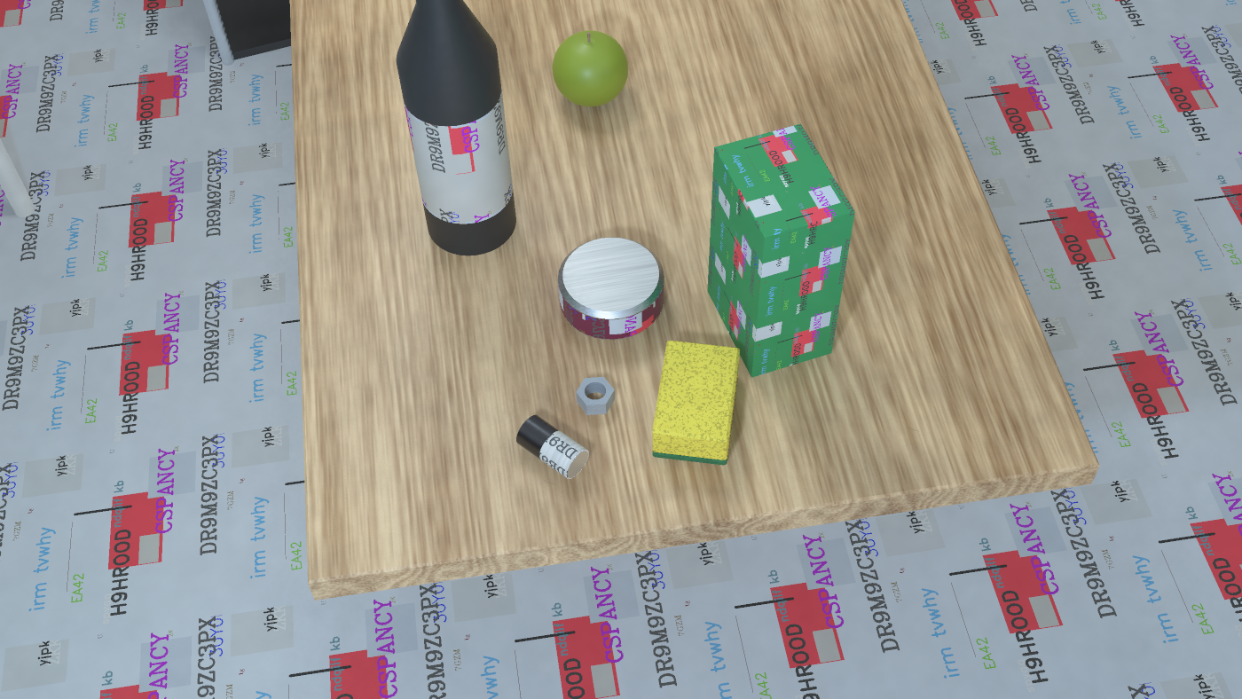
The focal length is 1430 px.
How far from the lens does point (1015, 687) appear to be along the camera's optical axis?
63.80 inches

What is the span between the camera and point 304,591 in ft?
5.61

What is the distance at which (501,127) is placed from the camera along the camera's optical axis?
1.12m

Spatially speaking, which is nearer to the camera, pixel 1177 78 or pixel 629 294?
pixel 629 294

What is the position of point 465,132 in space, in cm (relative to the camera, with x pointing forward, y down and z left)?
(109.0, -16.5, 11.8)

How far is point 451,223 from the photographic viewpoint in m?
1.17

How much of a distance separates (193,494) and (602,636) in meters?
0.55

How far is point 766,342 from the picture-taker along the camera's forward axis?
3.578 ft

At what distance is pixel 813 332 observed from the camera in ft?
3.62

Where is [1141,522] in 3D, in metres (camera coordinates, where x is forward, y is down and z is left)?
(1.745, 0.211, -0.633)

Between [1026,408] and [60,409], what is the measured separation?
1300 millimetres

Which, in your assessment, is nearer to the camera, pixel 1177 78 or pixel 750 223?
pixel 750 223

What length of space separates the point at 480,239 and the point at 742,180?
0.27 meters

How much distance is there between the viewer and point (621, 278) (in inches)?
44.85

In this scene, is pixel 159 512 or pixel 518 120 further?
pixel 159 512

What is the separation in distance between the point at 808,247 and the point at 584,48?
0.35 metres

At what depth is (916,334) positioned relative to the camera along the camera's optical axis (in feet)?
3.75

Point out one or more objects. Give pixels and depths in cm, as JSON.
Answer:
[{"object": "nut", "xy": [593, 388], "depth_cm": 111.1}, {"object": "battery", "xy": [552, 446], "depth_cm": 105.7}]
